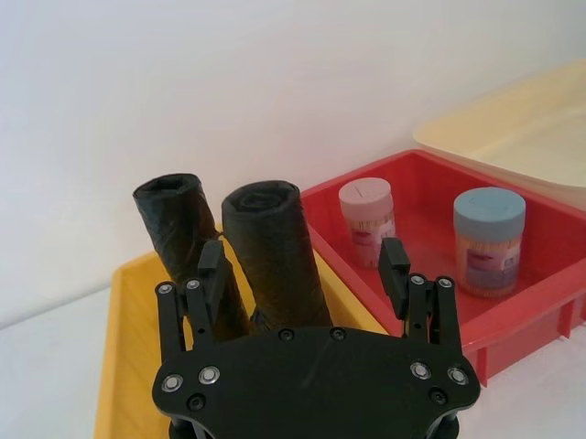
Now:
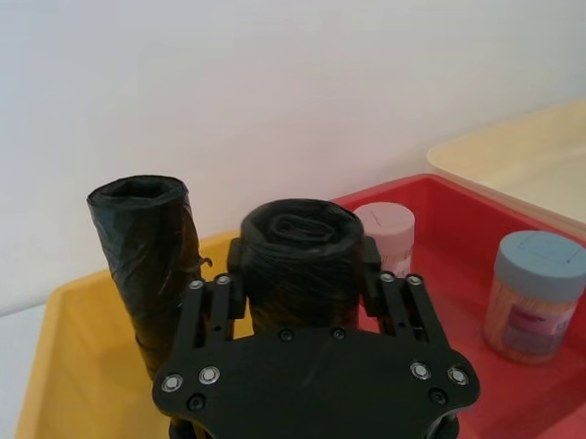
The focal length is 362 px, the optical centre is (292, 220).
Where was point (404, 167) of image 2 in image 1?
[399, 146]
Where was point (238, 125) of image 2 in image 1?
[244, 127]
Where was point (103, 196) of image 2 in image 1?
[143, 191]
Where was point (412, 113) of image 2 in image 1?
[400, 96]
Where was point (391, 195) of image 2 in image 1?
[378, 171]
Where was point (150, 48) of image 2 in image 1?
[166, 75]
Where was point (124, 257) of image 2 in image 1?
[161, 232]
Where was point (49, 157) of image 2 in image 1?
[101, 170]
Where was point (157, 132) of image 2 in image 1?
[179, 140]
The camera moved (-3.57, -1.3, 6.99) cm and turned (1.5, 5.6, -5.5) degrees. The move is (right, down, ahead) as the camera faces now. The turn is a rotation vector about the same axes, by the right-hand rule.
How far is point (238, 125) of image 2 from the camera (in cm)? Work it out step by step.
Same point in image 1: (244, 127)
Lens distortion: small
Corrected for the turn = (244, 127) rotated by (-1.5, -5.6, 5.5) degrees = (217, 130)
Shift in x = 217 - 238 = -21 px
Pixels from centre = 217 - 292 = -75 px
Depth = (focal length · move right - pixels from centre · move ahead) / shift = (362 · (-3.57) - (-75) · 6.99) / (-21) = (-1292.34 - (-524.25)) / (-21) = -768.09 / (-21) = 36.6 cm
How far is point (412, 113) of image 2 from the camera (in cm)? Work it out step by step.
Same point in image 1: (400, 96)
Lens distortion: small
Corrected for the turn = (400, 96) rotated by (-1.5, -5.6, 5.5) degrees = (372, 118)
Shift in x = 372 - 412 = -40 px
Pixels from centre = 372 - 292 = 80 px
Depth = (focal length · move right - pixels from centre · move ahead) / shift = (362 · (-3.57) - 80 · 6.99) / (-40) = (-1292.34 - 559.2) / (-40) = -1851.54 / (-40) = 46.3 cm
